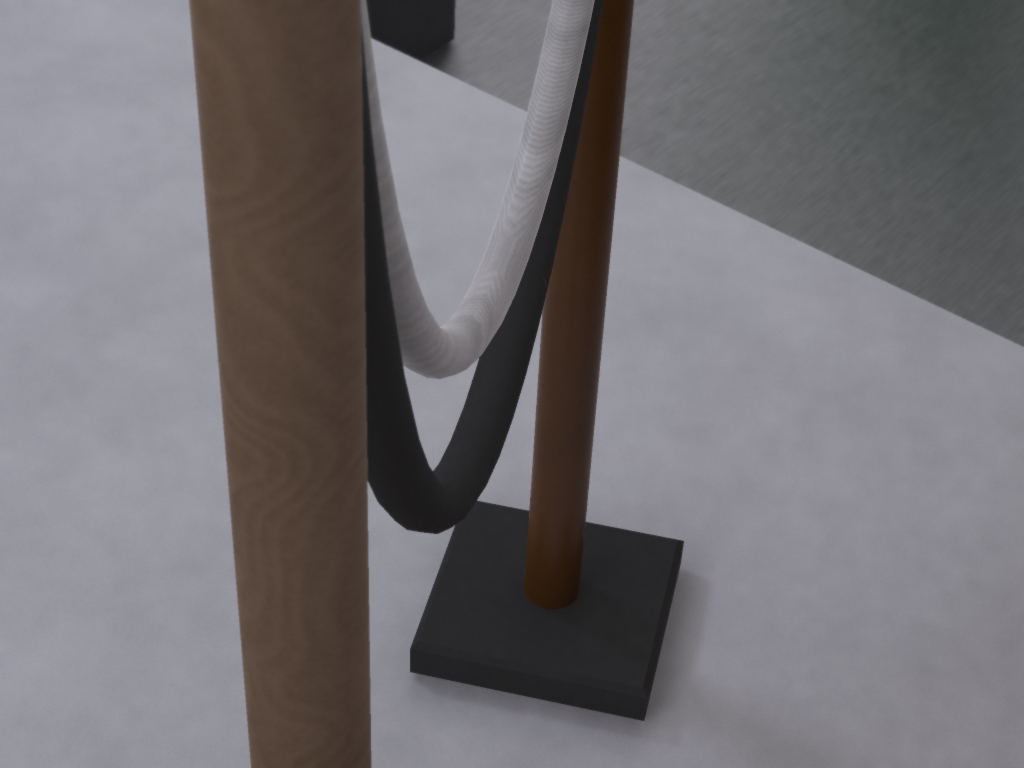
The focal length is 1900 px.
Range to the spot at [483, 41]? 233.7 centimeters
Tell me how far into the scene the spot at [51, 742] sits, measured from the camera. 57.5 centimeters
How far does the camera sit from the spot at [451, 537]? 62.8 centimeters
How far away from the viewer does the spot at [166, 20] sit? 89.5 centimeters
